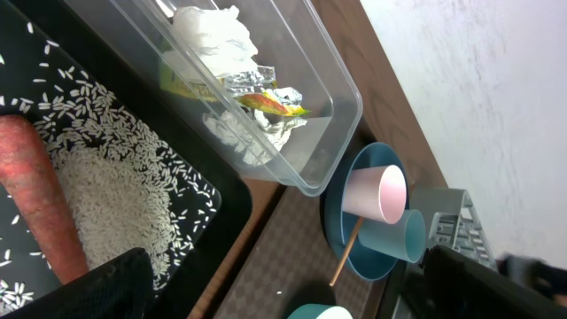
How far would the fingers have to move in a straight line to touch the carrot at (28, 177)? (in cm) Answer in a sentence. The gap between the jaw tips and the carrot at (28, 177) is about 18 cm.
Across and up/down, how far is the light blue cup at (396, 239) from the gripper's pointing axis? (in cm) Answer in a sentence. The sideways and vertical offset from the gripper's axis to the light blue cup at (396, 239) is 15 cm right and 20 cm down.
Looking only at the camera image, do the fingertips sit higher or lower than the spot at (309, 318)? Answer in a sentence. In the camera image, the fingertips appear higher than the spot at (309, 318).
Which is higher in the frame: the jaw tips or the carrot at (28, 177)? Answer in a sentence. In the frame, the carrot at (28, 177) appears higher than the jaw tips.
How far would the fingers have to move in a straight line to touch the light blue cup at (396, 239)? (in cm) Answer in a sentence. The gap between the jaw tips and the light blue cup at (396, 239) is about 35 cm.
